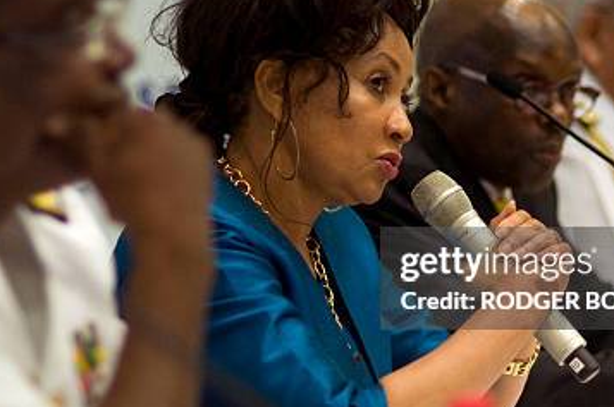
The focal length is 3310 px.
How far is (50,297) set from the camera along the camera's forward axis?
264cm

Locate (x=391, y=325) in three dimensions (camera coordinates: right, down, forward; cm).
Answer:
(12, 18, 486)

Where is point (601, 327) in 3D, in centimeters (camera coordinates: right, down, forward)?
(49, 21, 552)

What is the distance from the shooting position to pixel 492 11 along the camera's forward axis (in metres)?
6.17

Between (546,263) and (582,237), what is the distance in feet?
5.95

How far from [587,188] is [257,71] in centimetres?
292

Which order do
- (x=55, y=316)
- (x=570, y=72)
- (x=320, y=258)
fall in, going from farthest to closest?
1. (x=570, y=72)
2. (x=320, y=258)
3. (x=55, y=316)

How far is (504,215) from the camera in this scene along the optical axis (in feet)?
15.2

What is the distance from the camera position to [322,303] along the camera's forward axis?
4461 millimetres

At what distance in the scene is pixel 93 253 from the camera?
2830mm

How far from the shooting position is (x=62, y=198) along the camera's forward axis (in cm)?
292

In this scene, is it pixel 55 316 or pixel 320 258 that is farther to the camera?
pixel 320 258

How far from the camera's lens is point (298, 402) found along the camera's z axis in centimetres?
396

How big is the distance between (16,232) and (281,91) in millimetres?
1754

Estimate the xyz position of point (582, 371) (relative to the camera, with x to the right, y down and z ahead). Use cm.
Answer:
(36, 22, 435)

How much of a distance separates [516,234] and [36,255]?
6.22 feet

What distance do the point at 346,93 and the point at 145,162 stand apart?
1.84 m

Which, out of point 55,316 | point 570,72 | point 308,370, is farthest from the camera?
point 570,72

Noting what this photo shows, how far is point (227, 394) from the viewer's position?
367 centimetres

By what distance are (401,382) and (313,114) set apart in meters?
0.40

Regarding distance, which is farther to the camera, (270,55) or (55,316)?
(270,55)

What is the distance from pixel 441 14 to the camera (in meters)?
6.35

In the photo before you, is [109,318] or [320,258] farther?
[320,258]
